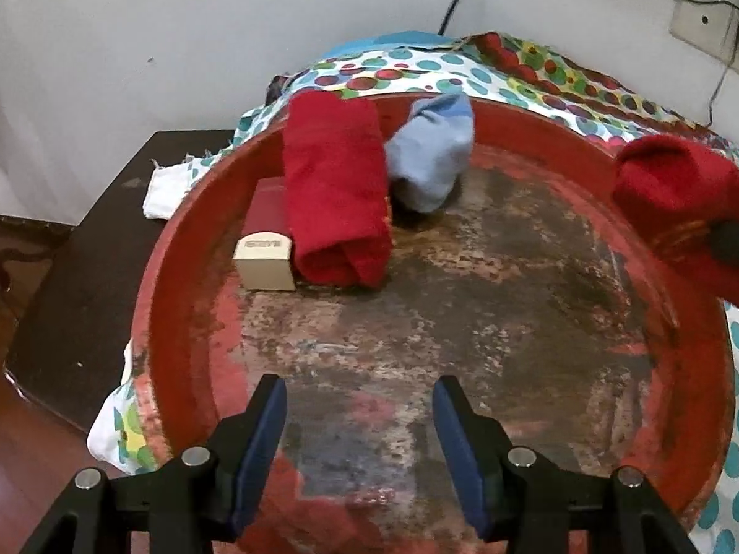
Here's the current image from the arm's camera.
Question: In terms of real-world dimensions, which object is larger, the small beige box located at column 266, row 263 or the light blue sock?
Answer: The light blue sock.

Question: Direction check: does moving the light blue sock to the round red tray located at column 185, row 300 mean going left or right in the image?
Answer: Left.

Question: Assuming the light blue sock stays put, should the small beige box located at column 266, row 263 be carried down or up in the picture to reach it?
Answer: Up.

Question: On screen, is the round red tray located at column 185, row 300 positioned down or up compared with the light blue sock?
Answer: Down.

Question: To bring the round red tray located at column 185, row 300 to the rolled red cloth located at column 337, row 189, should the robot move it toward the left or the right side of the image?
Answer: Right.

